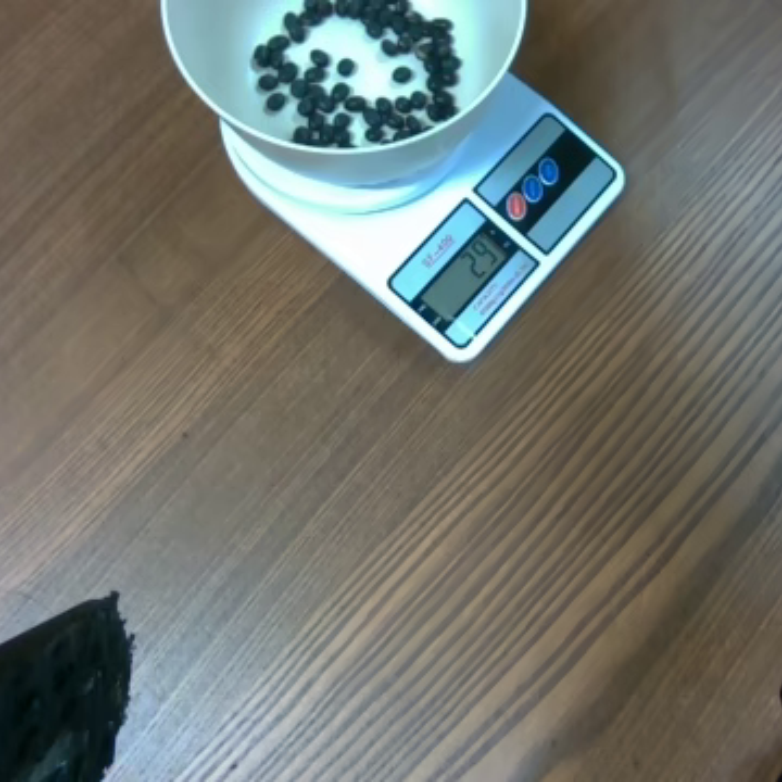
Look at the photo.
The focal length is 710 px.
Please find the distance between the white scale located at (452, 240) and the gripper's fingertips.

0.312 m away.

